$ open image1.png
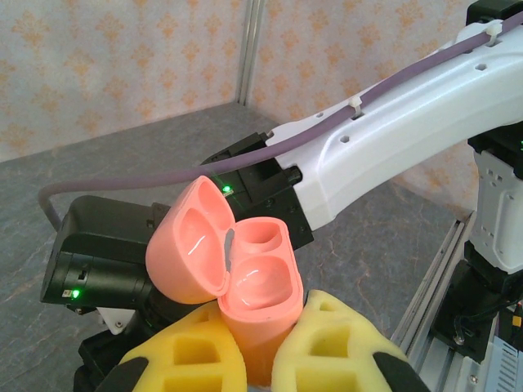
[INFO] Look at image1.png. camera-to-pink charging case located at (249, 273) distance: 0.088m
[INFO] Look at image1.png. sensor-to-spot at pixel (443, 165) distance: 0.752m
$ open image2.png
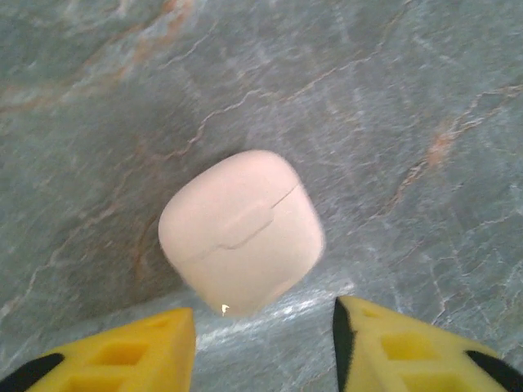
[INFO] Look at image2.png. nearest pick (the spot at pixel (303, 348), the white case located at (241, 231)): the white case located at (241, 231)
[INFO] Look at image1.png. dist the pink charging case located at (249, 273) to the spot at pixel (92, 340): 0.227m
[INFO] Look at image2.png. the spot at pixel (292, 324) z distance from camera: 0.125m
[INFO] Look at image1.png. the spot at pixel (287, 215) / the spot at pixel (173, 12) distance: 0.728m
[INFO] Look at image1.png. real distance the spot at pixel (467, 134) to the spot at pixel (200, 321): 0.207m
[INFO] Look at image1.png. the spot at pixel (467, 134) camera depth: 0.204m
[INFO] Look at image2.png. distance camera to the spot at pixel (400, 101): 0.123m
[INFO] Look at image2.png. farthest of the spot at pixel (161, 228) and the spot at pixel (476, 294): the spot at pixel (476, 294)
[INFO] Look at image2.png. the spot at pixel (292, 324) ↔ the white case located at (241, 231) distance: 0.056m
